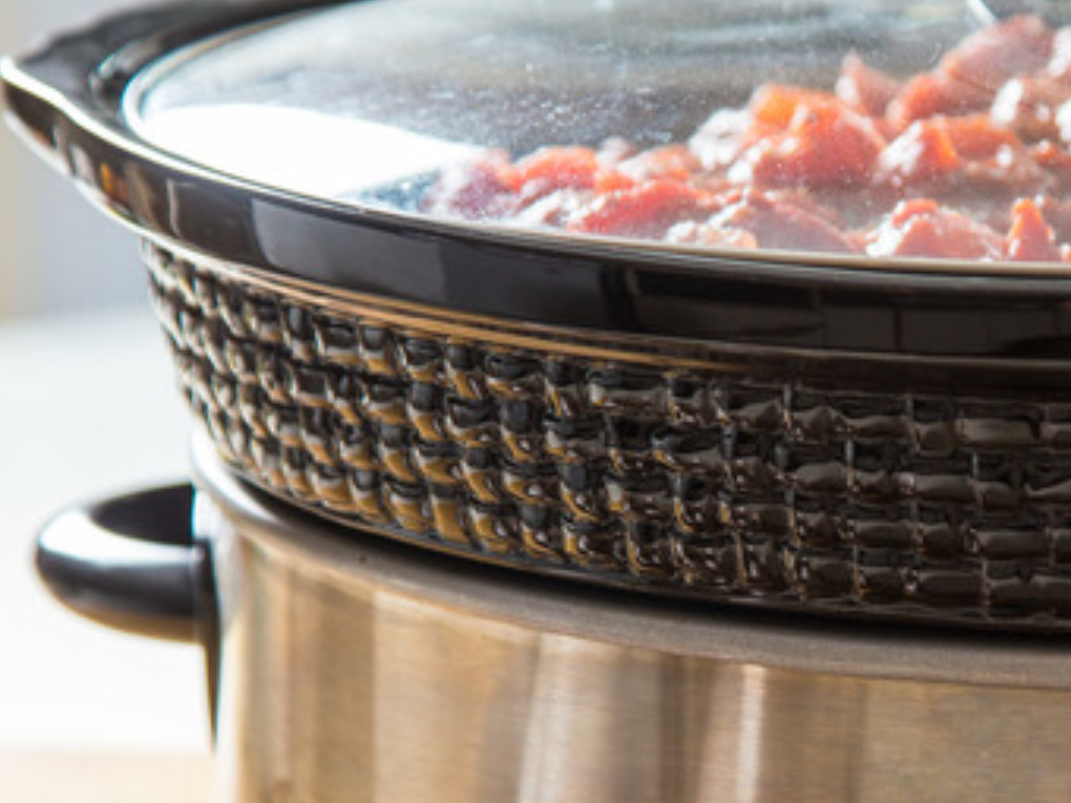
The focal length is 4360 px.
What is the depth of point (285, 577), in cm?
81.2
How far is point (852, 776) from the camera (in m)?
0.739
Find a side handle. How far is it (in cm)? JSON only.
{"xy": [133, 565], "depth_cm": 88.9}
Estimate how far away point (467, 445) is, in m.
0.746
